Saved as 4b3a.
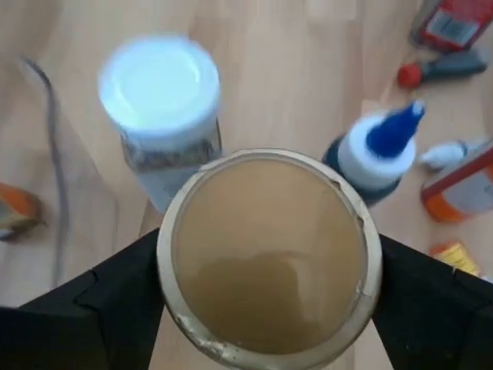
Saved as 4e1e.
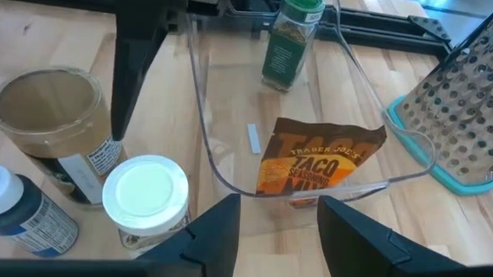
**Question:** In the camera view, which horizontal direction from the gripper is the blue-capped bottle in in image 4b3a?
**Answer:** Right

